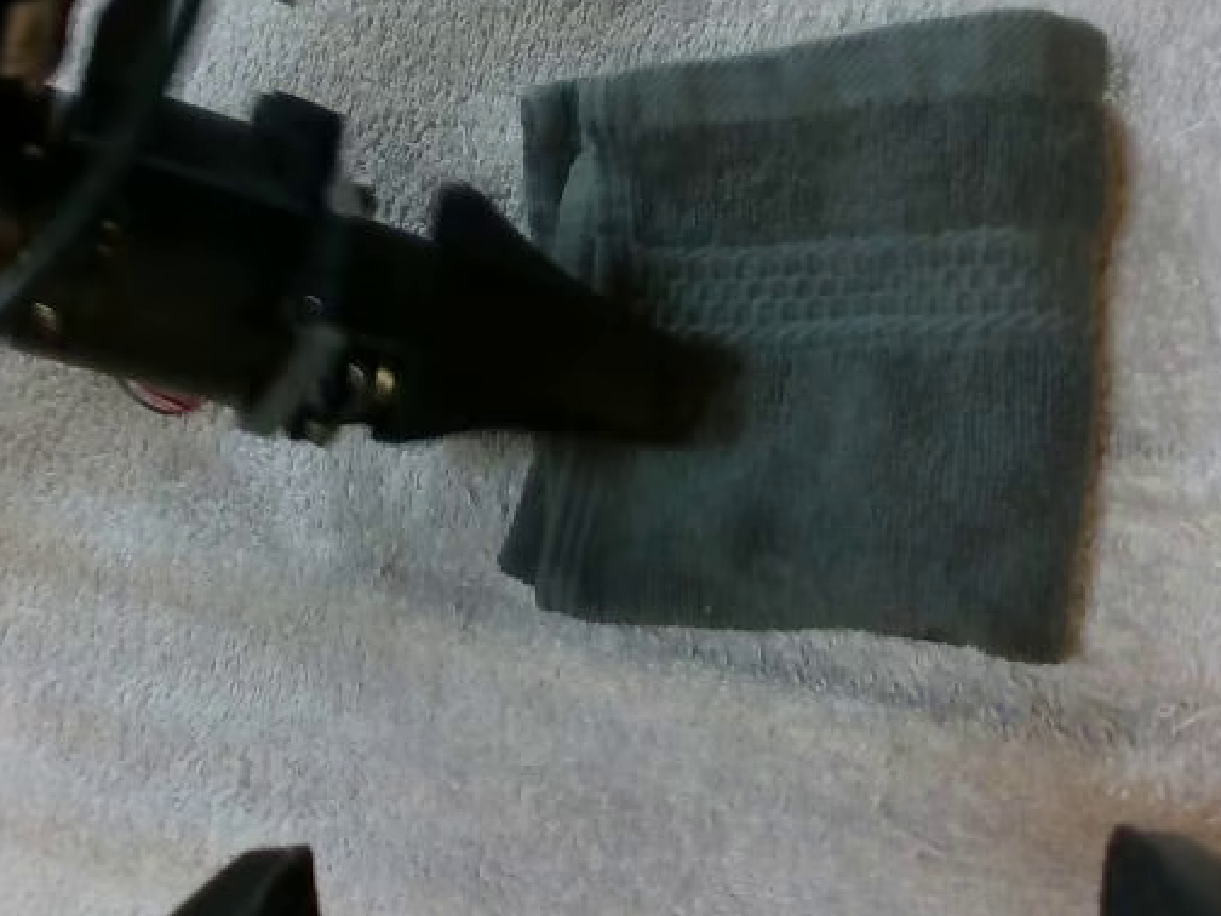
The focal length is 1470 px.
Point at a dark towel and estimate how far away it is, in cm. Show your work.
Position in the image: (866, 212)
Edges: (791, 627), (819, 44)
Span in the image = √((819 − 791)² + (627 − 44)²) = 584 px
Actual span ≈ 14.7 cm
Distance = focal length × actual span ÷ span in the image = 1470 × 14.7 ÷ 584 = 37.0 cm
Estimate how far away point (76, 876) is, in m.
0.425
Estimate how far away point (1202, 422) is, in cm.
34.5
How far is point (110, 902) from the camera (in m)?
0.422
